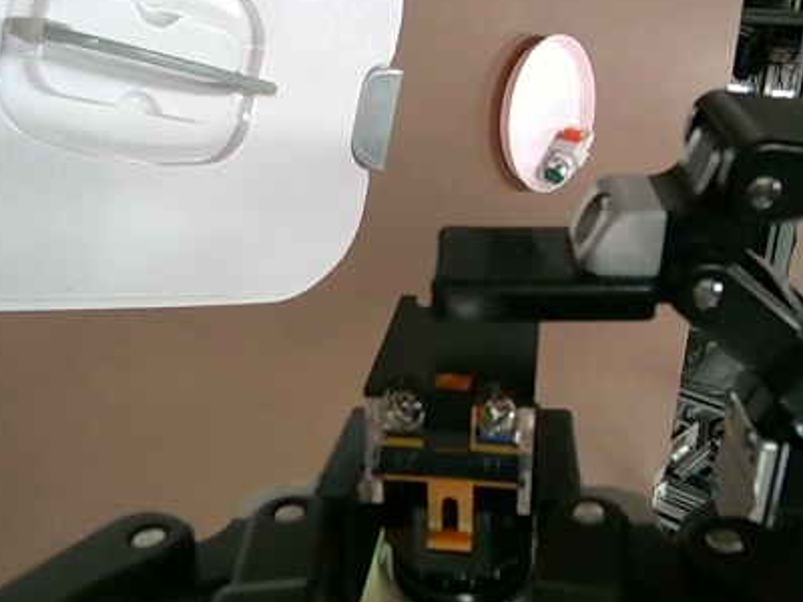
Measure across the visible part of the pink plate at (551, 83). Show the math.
True size ≈ 17.8 cm
Edges: (540, 191), (555, 38)
Size in the image = √((555 - 540)² + (191 - 38)²) = 154 px
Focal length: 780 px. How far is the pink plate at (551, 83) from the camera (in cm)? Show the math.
Distance = focal length × true size / size in the image = 780 × 17.8 / 154 = 90.2 cm
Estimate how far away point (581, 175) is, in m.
1.023
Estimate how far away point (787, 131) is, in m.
0.117
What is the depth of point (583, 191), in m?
1.032
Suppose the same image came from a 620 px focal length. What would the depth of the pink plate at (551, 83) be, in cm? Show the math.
Distance = focal length × true size / size in the image = 620 × 17.8 / 154 = 71.7 cm
